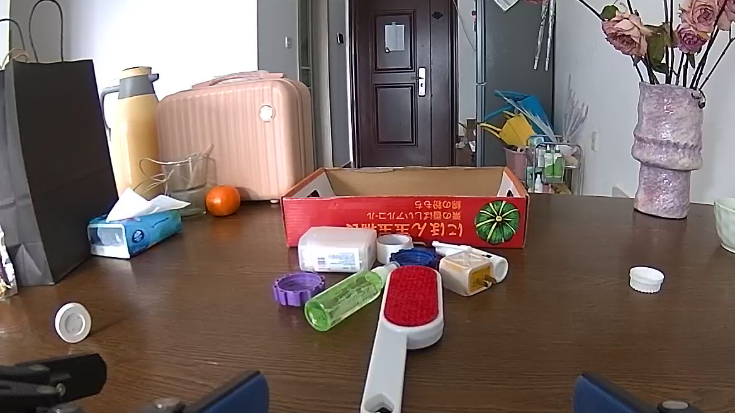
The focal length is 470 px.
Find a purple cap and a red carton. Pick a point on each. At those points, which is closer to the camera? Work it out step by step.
Purple cap: at (294, 288), depth ≈ 47.9 cm
Red carton: at (465, 206), depth ≈ 59.6 cm
Compare the depths: 47.9 < 59.6
Closer to the camera: purple cap
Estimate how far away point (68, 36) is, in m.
2.727
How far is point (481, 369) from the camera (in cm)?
36.3
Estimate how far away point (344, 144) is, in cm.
490.8
